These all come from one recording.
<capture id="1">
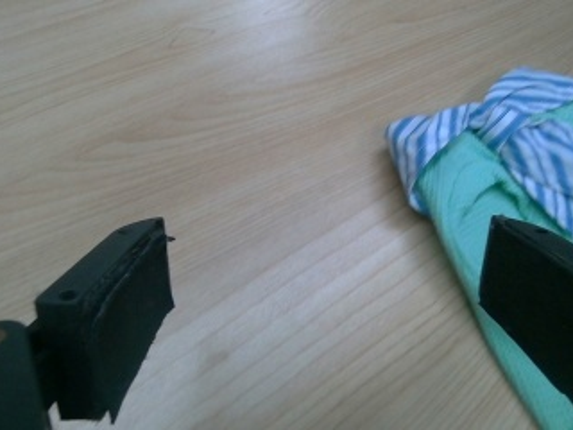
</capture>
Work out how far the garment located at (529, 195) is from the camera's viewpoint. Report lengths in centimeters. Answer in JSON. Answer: {"value_cm": 20}
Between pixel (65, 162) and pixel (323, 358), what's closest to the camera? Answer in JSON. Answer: {"value": "pixel (323, 358)"}
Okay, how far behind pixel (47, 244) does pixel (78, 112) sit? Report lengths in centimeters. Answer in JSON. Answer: {"value_cm": 3}
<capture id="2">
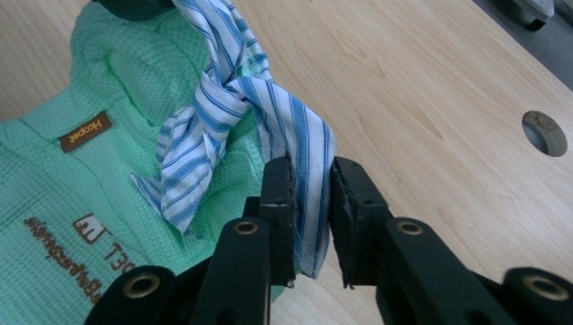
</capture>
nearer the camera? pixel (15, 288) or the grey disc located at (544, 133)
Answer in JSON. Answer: {"value": "pixel (15, 288)"}
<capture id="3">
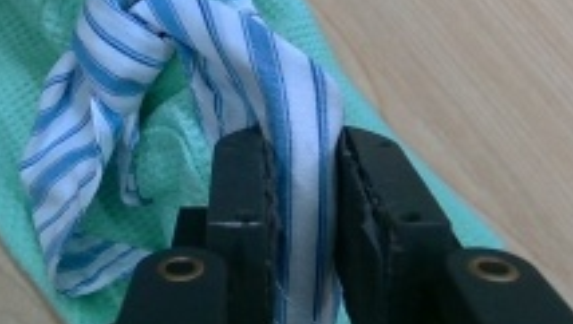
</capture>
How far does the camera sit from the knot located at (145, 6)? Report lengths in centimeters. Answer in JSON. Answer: {"value_cm": 9}
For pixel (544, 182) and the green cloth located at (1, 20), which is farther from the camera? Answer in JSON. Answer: {"value": "pixel (544, 182)"}
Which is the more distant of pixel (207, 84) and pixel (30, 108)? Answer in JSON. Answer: {"value": "pixel (30, 108)"}
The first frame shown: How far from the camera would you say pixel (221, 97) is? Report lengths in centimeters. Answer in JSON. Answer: {"value_cm": 22}
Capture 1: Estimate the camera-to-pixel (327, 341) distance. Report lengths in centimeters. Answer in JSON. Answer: {"value_cm": 17}
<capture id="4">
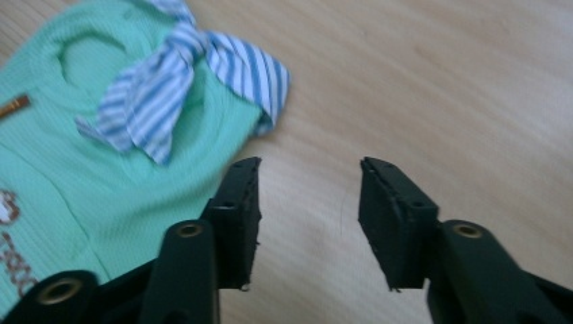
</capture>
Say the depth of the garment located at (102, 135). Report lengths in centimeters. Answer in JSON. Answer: {"value_cm": 17}
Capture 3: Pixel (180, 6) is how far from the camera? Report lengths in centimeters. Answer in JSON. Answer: {"value_cm": 9}
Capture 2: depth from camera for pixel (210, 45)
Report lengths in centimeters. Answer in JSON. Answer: {"value_cm": 9}
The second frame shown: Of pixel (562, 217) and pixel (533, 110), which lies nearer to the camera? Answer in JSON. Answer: {"value": "pixel (562, 217)"}
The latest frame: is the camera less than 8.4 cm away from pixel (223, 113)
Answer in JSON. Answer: {"value": false}
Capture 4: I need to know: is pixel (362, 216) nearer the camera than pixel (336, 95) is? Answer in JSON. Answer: {"value": true}
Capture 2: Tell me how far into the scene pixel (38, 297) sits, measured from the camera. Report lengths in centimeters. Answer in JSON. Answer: {"value_cm": 13}
